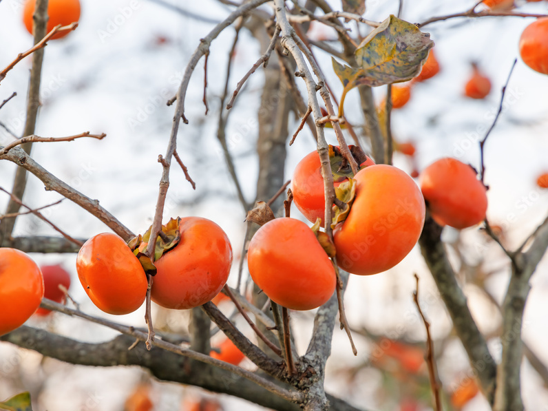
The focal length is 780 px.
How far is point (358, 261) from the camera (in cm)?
51.3
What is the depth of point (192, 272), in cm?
55.2
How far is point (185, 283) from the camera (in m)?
0.551
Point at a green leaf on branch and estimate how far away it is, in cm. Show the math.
Location: (385, 56)
Opposite edges: (342, 83), (429, 34)
Size in pixels = sqrt((429 - 342)^2 + (83 - 34)^2) = 100 px
True size ≈ 6.7 cm
Distance = focal length * true size / size in pixels = 780 * 6.7 / 100 = 52.3 cm
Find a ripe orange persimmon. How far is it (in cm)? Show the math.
Location: (379, 221)
Opposite edges: (357, 273), (401, 171)
Size in pixels = sqrt((401 - 357)^2 + (273 - 171)^2) = 111 px
True size ≈ 7.2 cm
Distance = focal length * true size / size in pixels = 780 * 7.2 / 111 = 50.6 cm
